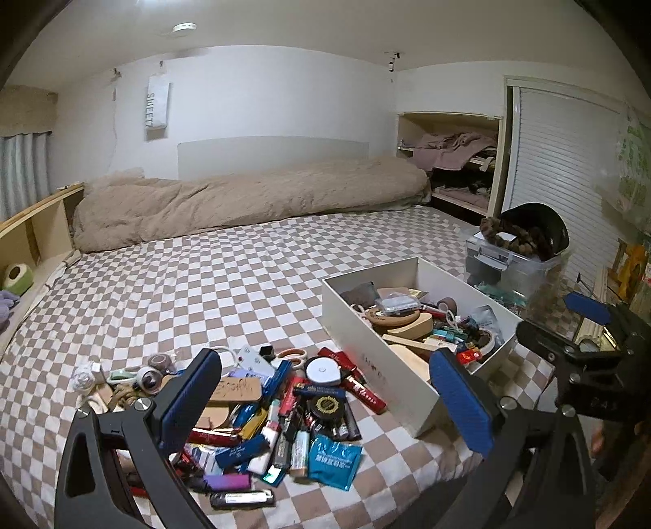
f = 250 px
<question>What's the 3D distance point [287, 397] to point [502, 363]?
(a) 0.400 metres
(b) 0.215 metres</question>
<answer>a</answer>
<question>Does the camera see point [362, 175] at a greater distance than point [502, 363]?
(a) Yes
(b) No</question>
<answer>a</answer>
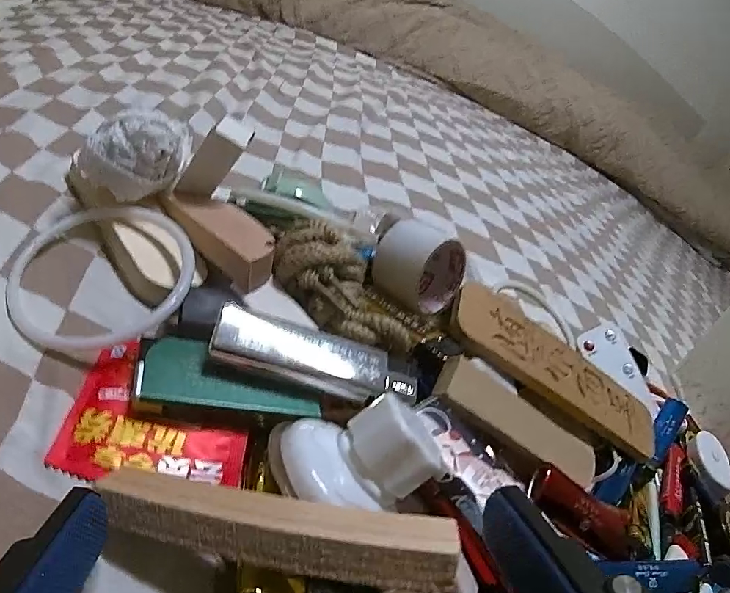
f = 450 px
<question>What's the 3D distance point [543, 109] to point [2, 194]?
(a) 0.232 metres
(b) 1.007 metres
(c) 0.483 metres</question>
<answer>b</answer>
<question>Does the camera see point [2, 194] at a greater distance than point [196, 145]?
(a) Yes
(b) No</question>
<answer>b</answer>
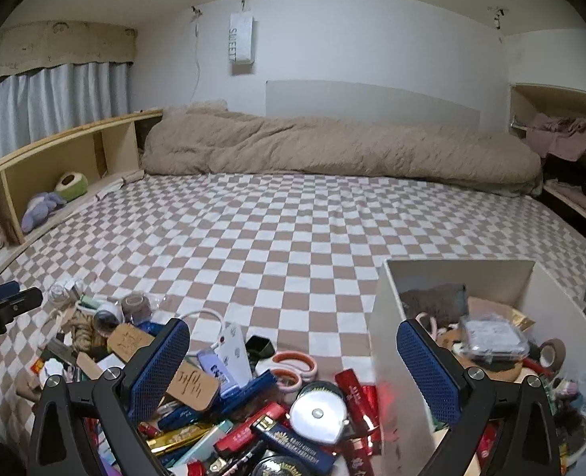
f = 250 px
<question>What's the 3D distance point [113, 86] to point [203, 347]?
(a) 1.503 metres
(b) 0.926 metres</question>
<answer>a</answer>
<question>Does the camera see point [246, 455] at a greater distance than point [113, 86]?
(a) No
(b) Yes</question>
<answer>a</answer>
